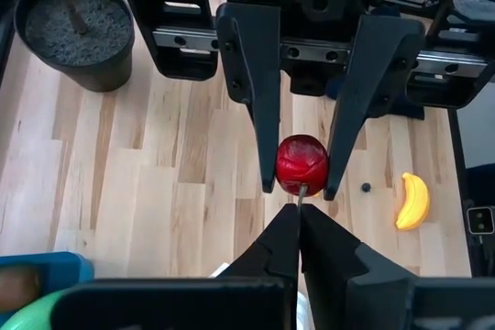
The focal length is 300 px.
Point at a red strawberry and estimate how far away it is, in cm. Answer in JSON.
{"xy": [302, 163], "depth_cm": 10.8}
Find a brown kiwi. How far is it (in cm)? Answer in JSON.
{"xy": [5, 289], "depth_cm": 30.6}
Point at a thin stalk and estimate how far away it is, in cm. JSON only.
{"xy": [302, 191], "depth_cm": 11.1}
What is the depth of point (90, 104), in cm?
41.7
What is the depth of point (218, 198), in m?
0.430
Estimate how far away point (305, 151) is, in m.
0.110
